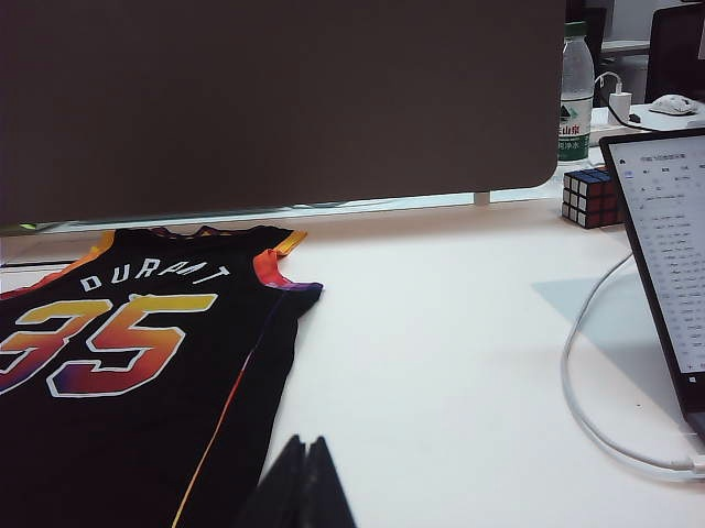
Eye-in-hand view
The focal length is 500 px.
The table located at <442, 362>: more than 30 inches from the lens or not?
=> No.
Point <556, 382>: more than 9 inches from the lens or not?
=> Yes.
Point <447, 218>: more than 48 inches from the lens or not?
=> No.
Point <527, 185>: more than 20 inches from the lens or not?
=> Yes.
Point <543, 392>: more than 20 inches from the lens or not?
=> No.
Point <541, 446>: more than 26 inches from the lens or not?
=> No.
